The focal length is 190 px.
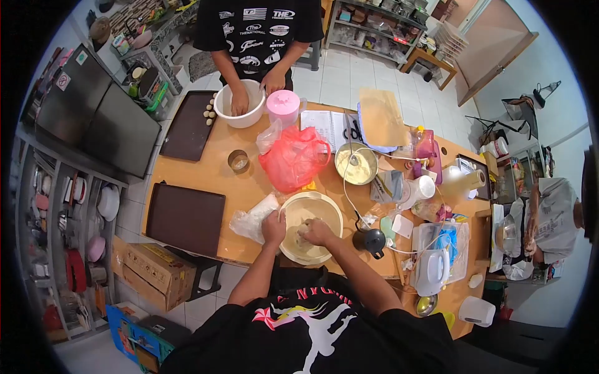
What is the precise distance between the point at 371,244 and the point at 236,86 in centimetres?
77.9

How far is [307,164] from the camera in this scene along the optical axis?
0.680 metres

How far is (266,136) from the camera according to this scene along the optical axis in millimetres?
630

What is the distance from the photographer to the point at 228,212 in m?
0.680

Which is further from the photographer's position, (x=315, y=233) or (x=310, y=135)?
(x=310, y=135)

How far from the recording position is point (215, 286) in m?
1.166

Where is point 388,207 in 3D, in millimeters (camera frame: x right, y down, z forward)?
(347, 55, 740)

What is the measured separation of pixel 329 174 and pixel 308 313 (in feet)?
1.701

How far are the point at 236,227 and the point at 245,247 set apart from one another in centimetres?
10.5

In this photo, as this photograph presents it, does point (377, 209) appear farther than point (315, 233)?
Yes

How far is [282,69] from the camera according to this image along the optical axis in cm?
62.7

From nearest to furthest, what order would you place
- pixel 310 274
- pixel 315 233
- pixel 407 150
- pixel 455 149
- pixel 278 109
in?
pixel 310 274, pixel 315 233, pixel 278 109, pixel 407 150, pixel 455 149

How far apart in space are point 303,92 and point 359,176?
1336mm

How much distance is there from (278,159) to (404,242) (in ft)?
1.993

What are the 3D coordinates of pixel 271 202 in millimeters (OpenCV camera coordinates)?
(-115, 28, 667)

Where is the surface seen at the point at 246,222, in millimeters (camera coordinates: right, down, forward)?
(-191, 96, 616)

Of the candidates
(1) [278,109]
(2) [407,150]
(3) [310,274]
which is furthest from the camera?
(2) [407,150]

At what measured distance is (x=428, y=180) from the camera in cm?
63.6

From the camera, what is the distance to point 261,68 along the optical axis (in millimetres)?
634

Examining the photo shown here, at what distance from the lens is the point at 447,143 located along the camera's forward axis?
0.855 meters

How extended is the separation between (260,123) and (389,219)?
0.667 meters

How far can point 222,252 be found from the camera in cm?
65.8

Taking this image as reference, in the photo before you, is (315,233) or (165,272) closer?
(315,233)
